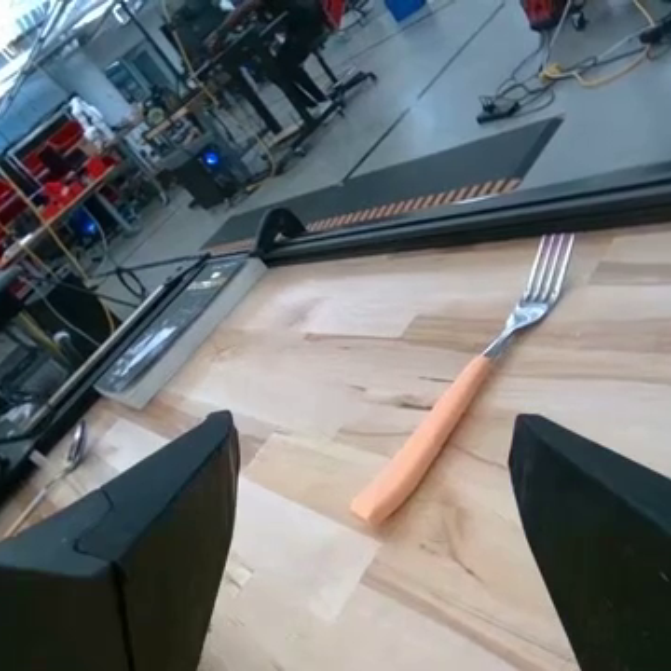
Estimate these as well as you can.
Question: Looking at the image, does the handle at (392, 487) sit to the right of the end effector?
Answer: yes

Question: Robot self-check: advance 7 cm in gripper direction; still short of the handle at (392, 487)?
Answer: yes

